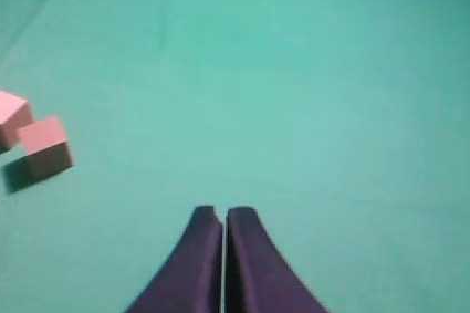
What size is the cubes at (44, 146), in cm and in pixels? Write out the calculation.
True size ≈ 4.3 cm
Edge pixels: (37, 121), (52, 175)
Size in the image = √((52 - 37)² + (175 - 121)²) = 56 px
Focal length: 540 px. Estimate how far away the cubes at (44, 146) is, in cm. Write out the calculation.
Depth = focal length · true size / size in the image = 540 · 4.3 / 56 = 41.5 cm
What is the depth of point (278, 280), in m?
0.085
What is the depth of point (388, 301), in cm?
33.3
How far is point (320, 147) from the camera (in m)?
0.425
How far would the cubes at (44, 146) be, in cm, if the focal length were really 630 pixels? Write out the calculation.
Depth = focal length · true size / size in the image = 630 · 4.3 / 56 = 48.4 cm
